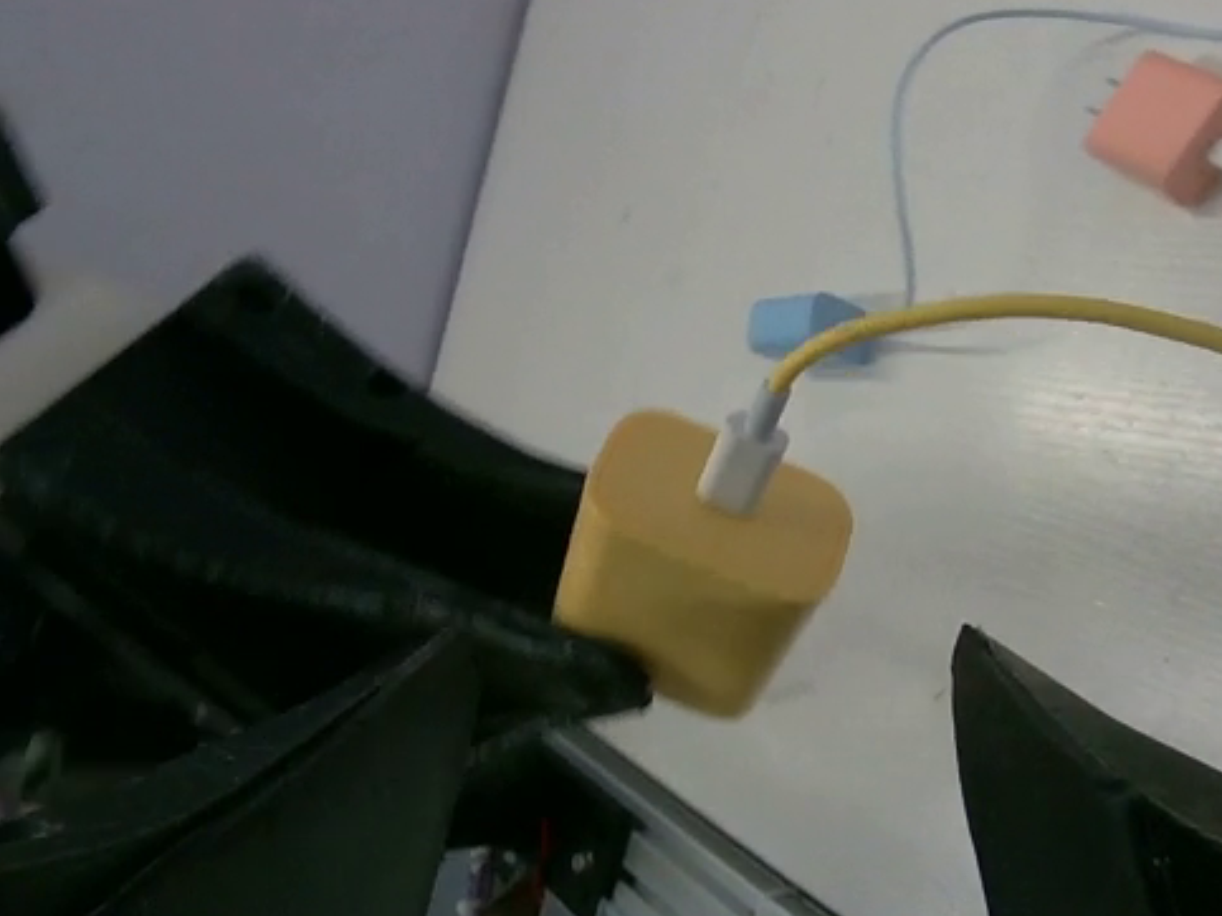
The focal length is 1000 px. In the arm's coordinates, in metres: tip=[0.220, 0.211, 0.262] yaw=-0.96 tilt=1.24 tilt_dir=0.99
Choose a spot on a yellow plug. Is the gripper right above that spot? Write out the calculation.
Yellow plug: pixel (709, 590)
Spot straight below the gripper: (781, 657)
Error right in the image ≈ -0.004 m
Error up in the image ≈ 0.010 m
Image right, in the arm's axes = (cos(yaw), sin(yaw)) = (cos(-0.96), sin(-0.96)) = (0.574, -0.819)
Image up, in the arm's axes = (-sin(yaw), cos(yaw)) = (0.819, 0.574)
Move = error right × image right + error up × image up = -0.004 × (0.574, -0.819) + 0.010 × (0.819, 0.574) = (0.006, 0.009) m
Target = tip + move = (0.220, 0.211) + (0.006, 0.009) = (0.226, 0.220) m
Length of the move = √(0.006² + 0.009²) = 0.011 m
Lined up (within 0.02 m)? 0.011 < 0.02, so yes
